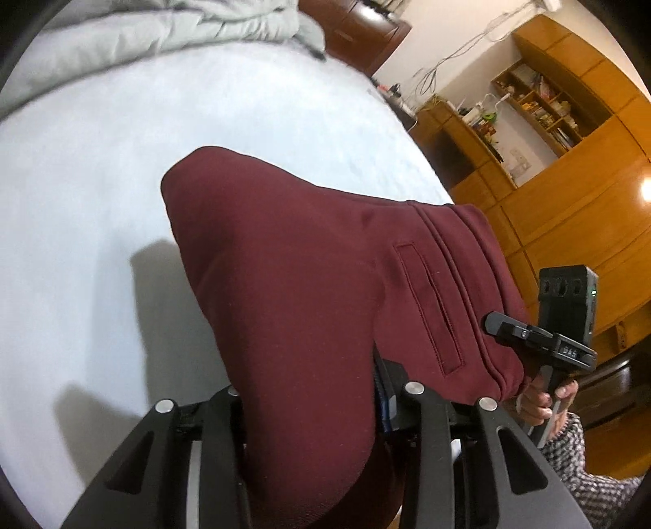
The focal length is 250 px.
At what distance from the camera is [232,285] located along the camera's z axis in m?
0.088

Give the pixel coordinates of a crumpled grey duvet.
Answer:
[142,37]

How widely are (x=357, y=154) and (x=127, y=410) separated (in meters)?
0.615

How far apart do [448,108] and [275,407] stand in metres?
2.285

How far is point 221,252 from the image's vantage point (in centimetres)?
9.7

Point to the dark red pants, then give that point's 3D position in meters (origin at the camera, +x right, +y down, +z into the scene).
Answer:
(305, 264), at (-0.008, -0.005, 0.102)

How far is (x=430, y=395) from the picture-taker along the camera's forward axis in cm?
7.3

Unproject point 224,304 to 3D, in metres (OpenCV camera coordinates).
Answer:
(-0.037, 0.010, 0.087)

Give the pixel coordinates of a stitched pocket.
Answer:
(431, 316)

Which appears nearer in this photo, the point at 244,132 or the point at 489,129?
the point at 244,132

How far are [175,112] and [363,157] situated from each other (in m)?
0.425

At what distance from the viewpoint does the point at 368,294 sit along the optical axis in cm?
11.2

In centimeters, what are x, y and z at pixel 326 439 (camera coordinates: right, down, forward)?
(0.0, 5.1, 6.7)

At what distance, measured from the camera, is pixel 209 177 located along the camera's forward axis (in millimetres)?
111

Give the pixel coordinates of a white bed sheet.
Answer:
[82, 204]

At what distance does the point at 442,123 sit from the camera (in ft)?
5.264

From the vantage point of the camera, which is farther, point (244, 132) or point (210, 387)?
point (244, 132)

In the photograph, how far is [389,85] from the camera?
1446 mm

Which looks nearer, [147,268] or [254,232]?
[254,232]

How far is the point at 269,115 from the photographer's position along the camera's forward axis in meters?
0.431
